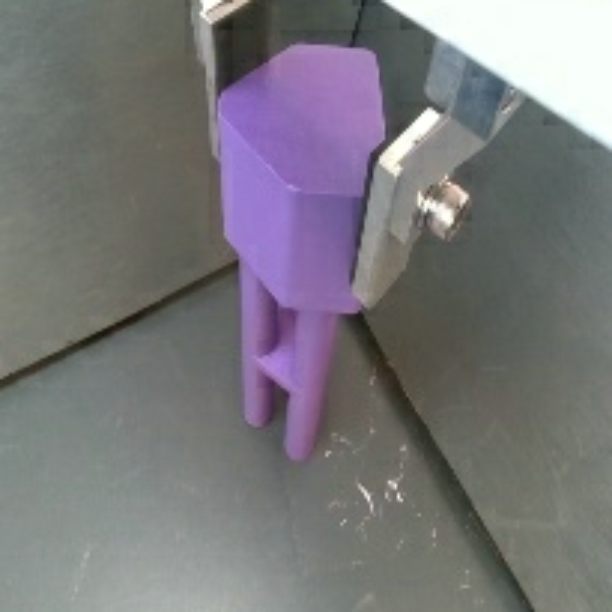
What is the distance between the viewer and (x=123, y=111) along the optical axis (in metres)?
0.26

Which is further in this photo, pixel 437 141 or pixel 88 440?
pixel 88 440

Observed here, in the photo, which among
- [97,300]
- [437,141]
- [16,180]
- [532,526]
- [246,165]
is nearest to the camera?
[437,141]

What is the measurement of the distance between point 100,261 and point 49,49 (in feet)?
0.29

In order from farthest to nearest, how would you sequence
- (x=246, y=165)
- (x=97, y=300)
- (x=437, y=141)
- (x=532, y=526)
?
(x=97, y=300), (x=532, y=526), (x=246, y=165), (x=437, y=141)

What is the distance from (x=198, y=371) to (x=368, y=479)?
0.10 meters

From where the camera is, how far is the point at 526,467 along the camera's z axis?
0.22m

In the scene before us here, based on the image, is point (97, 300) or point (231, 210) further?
point (97, 300)

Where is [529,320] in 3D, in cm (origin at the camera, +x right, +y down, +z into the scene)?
(10.5, 0.5, 22.8)

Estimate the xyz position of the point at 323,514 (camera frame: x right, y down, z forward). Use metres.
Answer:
(0.009, 0.079, 0.237)

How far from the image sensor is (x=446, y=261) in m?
0.25

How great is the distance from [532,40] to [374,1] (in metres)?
0.26

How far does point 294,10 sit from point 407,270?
140 millimetres

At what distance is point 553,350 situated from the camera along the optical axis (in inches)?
8.70

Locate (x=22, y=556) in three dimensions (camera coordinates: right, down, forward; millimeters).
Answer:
(-137, 91, 217)

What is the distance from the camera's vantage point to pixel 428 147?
0.11 meters

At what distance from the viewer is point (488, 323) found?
23.8 cm

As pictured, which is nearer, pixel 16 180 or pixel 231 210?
pixel 231 210

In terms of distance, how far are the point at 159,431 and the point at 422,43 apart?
22.5cm

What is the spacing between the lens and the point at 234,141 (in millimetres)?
140

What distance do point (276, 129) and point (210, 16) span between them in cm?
3.2

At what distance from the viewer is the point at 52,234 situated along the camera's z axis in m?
0.25

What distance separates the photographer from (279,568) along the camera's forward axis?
0.22m
